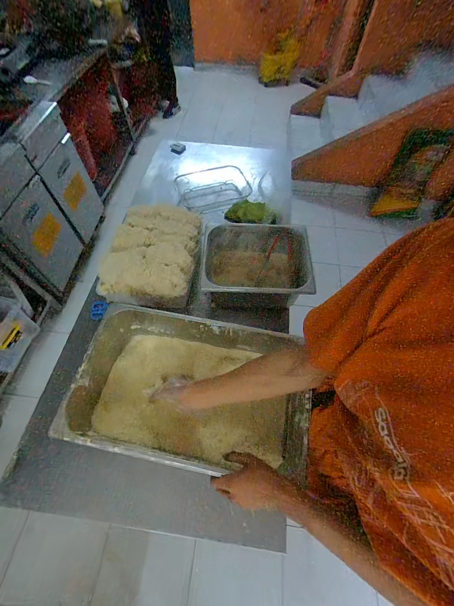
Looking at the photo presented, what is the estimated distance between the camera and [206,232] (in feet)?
2.927

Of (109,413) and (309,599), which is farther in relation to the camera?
(309,599)

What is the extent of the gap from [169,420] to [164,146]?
1330 millimetres

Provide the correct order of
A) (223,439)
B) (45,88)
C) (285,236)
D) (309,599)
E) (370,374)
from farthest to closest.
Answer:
(45,88) > (309,599) > (285,236) > (223,439) > (370,374)

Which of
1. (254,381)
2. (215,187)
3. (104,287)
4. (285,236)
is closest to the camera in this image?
(254,381)

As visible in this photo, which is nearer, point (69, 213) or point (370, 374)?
point (370, 374)

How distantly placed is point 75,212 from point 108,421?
1.799m

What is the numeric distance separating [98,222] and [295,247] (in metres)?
1.768

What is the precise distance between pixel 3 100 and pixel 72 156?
40.3 centimetres

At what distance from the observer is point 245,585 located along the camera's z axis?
1317 mm

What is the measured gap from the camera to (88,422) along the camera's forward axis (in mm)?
633

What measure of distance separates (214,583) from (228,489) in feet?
4.281

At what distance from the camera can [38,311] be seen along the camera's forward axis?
1645mm

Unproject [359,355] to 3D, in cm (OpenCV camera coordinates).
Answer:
(17.3, 6.8, 34.4)

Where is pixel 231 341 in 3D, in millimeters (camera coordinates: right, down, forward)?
(11, 104, 723)

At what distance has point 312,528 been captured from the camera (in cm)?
43.1

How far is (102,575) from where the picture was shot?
1256 millimetres

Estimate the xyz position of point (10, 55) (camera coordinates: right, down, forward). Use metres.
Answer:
(-1.178, -1.346, 1.435)

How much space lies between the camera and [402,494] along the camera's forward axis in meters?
0.286

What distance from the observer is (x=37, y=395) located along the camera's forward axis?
160.0 cm

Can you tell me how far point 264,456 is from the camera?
2.106 ft

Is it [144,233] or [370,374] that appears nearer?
[370,374]

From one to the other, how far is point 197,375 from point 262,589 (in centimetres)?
139.9
